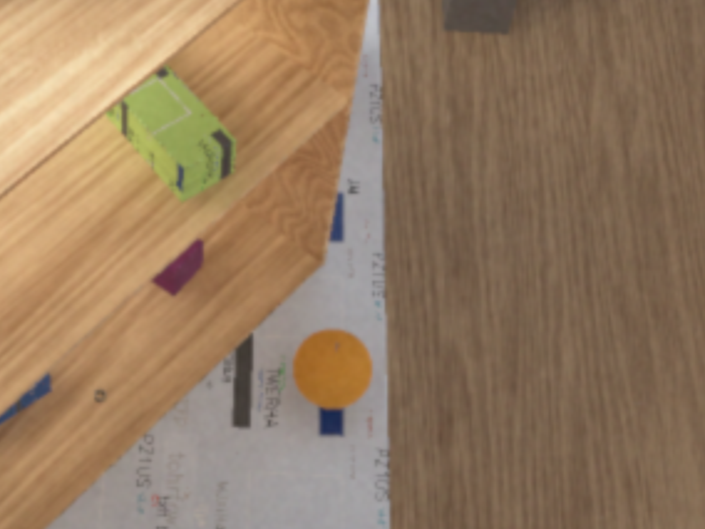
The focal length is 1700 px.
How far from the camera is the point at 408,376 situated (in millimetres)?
2123

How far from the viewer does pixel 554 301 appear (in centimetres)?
220.7

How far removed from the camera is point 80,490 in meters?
1.305

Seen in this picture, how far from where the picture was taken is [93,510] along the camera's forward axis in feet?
4.278

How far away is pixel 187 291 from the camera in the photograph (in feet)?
4.639

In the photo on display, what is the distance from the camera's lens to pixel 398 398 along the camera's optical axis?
210.4 centimetres

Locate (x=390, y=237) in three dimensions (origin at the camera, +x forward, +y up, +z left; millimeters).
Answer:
(2235, 36, -50)

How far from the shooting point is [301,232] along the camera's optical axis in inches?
56.38

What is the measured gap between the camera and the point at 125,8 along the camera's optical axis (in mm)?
995

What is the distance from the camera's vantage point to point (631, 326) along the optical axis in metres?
2.199
